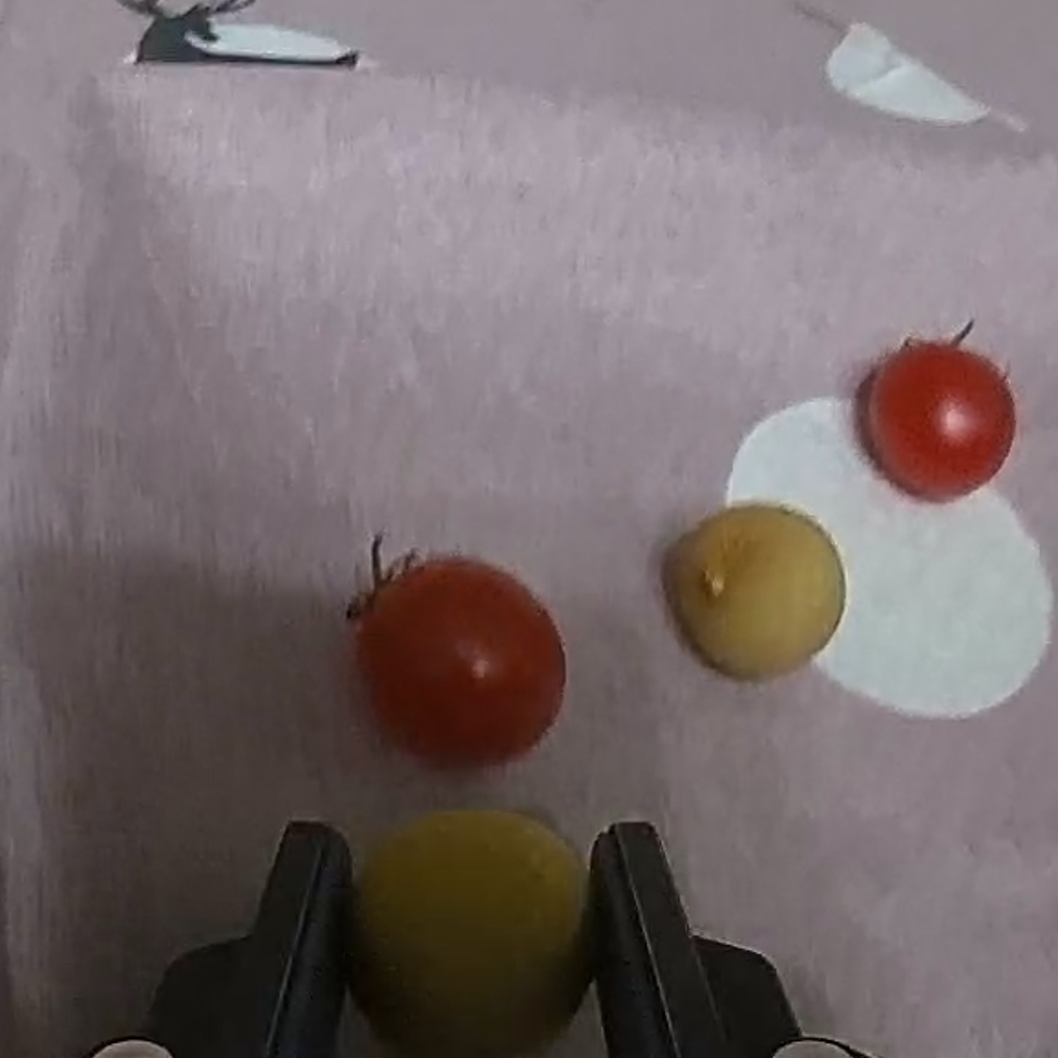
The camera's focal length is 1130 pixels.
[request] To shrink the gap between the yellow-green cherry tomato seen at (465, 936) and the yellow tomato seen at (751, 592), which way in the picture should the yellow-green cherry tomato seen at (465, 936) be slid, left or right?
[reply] Right.
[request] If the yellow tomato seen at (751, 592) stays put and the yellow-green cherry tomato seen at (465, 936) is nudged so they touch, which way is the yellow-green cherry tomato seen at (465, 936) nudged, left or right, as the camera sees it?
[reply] Right.
